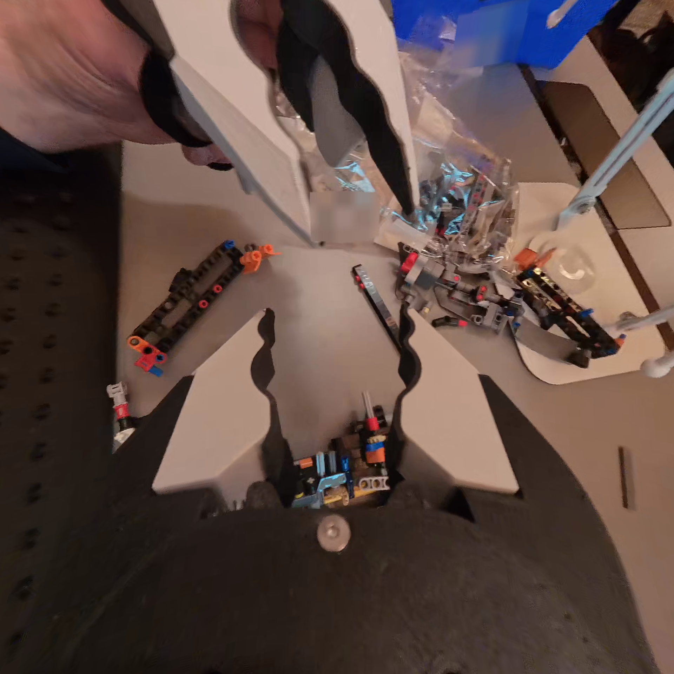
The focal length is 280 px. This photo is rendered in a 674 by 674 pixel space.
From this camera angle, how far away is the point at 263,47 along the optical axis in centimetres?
13.2

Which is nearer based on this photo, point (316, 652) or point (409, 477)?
point (316, 652)

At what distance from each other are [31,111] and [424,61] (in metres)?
0.325

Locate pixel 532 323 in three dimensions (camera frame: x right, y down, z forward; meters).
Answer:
(0.181, -0.013, 0.262)

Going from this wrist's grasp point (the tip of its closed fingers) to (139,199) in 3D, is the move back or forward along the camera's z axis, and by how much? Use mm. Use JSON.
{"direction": "forward", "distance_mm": 89}

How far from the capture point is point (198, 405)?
3.09 inches

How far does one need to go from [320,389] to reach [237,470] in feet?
0.512

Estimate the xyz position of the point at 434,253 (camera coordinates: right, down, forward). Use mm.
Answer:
(90, -77, 261)

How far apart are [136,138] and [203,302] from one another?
110 millimetres

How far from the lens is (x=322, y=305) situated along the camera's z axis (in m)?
0.242

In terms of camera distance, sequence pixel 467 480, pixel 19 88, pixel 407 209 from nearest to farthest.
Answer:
pixel 467 480
pixel 407 209
pixel 19 88

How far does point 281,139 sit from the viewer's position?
0.279 feet

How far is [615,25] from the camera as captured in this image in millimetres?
1528

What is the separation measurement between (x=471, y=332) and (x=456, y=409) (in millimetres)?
203

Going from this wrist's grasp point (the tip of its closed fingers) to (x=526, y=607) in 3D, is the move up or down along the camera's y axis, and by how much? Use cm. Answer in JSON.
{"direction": "down", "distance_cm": 5.4}

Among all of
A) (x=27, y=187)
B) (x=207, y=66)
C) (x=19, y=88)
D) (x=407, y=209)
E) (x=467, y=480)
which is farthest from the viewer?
(x=27, y=187)

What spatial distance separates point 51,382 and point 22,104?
0.516ft

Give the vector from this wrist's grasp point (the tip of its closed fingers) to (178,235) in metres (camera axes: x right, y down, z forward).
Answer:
(-0.134, -0.071, 0.086)

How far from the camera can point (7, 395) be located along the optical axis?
0.543ft

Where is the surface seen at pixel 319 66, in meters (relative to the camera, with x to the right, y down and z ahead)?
(-0.007, -0.111, 0.116)

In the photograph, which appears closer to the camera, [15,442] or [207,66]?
[207,66]

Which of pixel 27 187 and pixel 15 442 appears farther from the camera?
pixel 27 187

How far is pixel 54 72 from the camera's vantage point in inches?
5.44

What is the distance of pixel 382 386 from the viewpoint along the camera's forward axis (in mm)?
229

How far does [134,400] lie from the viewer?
7.66 inches

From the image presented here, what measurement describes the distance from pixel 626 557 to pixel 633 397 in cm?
13.5

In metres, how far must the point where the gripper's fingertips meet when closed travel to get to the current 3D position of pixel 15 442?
0.196
